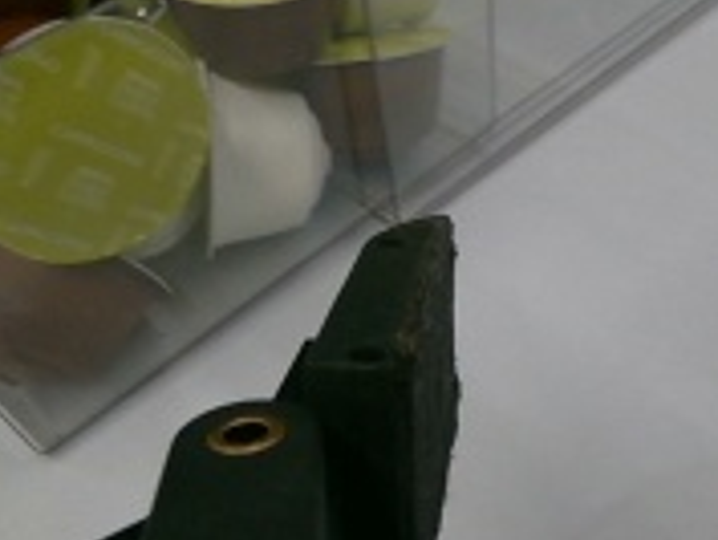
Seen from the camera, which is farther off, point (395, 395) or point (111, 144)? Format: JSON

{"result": "point (111, 144)"}

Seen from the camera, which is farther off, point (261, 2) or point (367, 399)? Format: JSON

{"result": "point (261, 2)"}

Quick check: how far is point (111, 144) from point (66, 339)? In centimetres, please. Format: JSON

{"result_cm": 4.9}

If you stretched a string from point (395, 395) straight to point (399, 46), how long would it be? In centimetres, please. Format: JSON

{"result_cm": 16.8}

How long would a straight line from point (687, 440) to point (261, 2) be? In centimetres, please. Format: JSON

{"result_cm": 14.3}

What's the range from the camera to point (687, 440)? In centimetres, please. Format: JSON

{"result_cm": 20.8}

